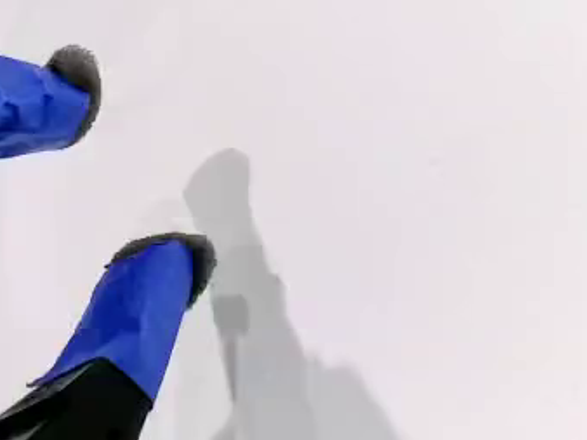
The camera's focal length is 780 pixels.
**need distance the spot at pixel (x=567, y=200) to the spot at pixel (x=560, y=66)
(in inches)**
approx. 0.7 in

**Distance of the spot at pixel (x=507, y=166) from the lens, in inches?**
approx. 4.7 in

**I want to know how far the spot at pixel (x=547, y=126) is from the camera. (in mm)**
approx. 115 mm

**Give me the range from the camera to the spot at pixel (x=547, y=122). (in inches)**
approx. 4.5 in

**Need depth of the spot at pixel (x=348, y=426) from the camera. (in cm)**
approx. 13.5 cm

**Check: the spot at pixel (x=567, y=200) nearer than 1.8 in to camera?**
no

